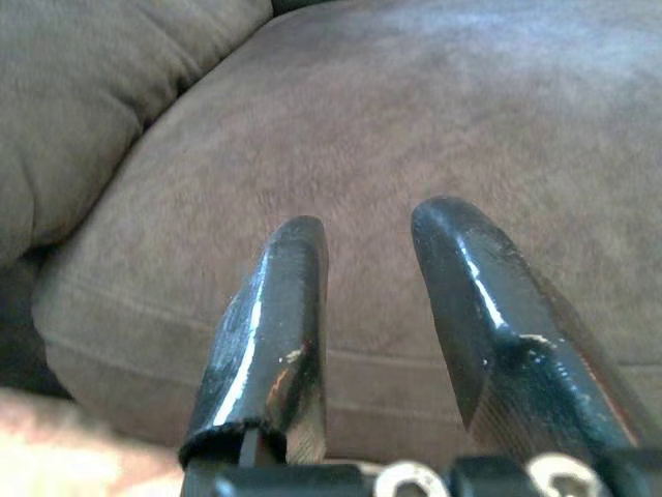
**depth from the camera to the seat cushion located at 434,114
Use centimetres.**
25.0 centimeters

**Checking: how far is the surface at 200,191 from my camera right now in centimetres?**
24.6 centimeters

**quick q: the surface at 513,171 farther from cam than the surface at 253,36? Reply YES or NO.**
NO

